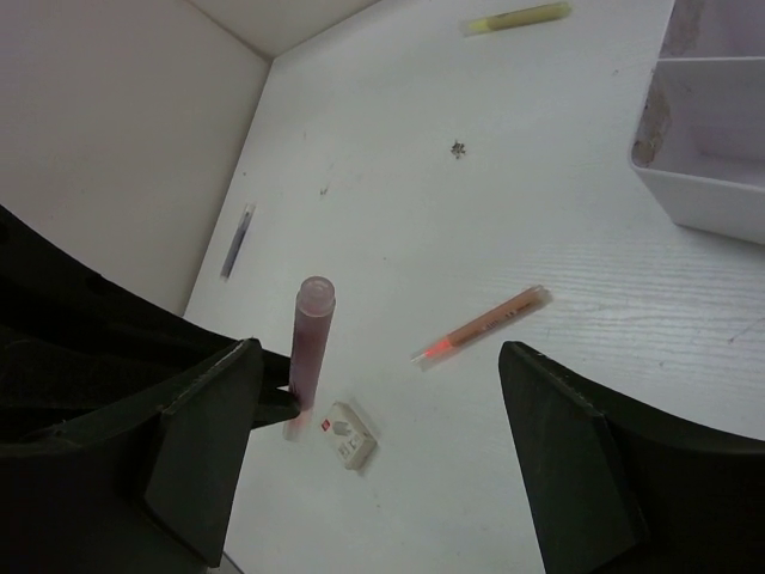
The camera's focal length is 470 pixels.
side shift to align with the white divided plastic box at pixel 705,191:
Right: 16 centimetres.
the white divided plastic box at pixel 705,191 observed depth:
22 centimetres.
